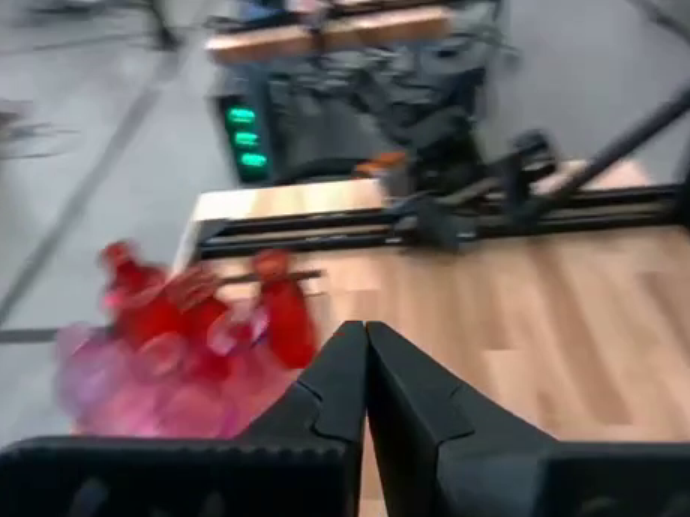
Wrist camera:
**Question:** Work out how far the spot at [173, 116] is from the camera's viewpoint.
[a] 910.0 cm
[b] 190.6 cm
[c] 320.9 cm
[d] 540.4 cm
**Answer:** c

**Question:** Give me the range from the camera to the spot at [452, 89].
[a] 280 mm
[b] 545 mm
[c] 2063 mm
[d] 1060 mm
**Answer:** b

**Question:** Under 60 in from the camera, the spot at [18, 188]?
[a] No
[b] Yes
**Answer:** a

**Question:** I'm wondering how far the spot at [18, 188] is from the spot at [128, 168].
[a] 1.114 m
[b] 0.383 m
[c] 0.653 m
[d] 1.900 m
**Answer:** c

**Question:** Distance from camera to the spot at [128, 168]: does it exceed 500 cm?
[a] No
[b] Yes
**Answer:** a

